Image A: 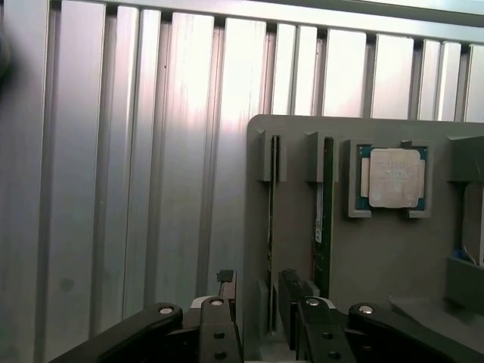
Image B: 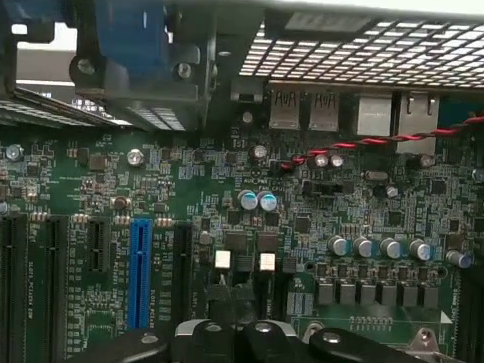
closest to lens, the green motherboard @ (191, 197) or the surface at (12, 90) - The surface at (12, 90)
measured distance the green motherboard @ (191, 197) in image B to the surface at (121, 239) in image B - 4.1 cm
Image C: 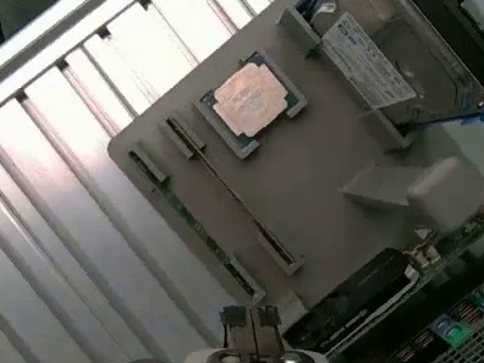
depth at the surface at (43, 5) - 113.5 cm
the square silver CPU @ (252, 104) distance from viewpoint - 34.7 cm
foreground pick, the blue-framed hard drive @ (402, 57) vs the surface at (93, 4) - The blue-framed hard drive @ (402, 57)
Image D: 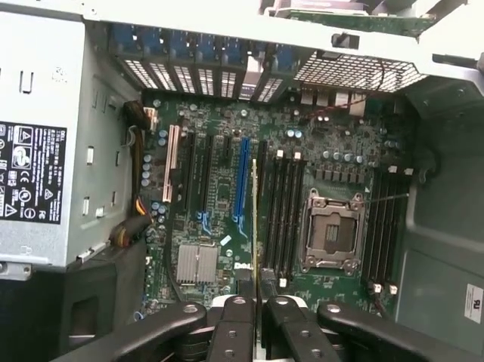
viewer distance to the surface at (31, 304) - 19.8 cm
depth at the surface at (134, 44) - 22.8 cm
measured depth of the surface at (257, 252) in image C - 36.3 cm
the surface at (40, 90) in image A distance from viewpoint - 21.9 cm
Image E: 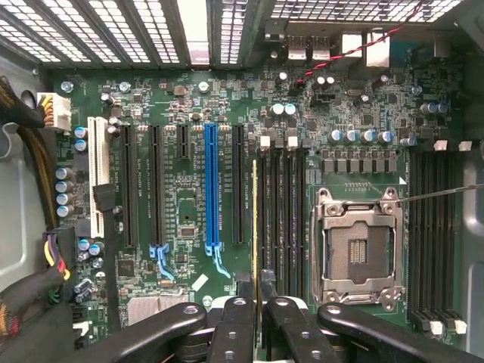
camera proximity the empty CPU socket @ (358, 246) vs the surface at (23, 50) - The surface at (23, 50)
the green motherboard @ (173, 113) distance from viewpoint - 22.8 cm
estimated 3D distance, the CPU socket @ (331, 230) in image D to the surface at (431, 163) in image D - 13.7 cm
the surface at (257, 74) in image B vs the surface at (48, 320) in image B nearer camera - The surface at (257, 74) in image B
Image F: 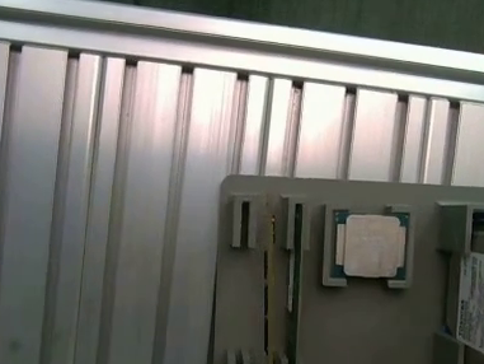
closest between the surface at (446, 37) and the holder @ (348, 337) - The holder @ (348, 337)
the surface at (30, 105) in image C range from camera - 36.6 cm
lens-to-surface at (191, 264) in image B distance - 19.3 cm
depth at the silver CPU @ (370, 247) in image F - 34.2 cm
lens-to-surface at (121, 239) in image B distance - 19.2 cm
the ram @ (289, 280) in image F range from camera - 34.7 cm
